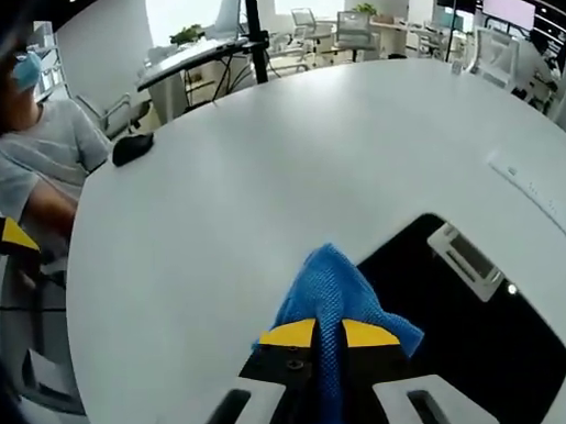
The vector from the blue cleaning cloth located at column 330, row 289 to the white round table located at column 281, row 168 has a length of 0.171m.
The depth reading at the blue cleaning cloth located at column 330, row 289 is 0.120m.
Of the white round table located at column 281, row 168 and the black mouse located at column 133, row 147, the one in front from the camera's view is the white round table.
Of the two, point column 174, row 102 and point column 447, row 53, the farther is point column 447, row 53.
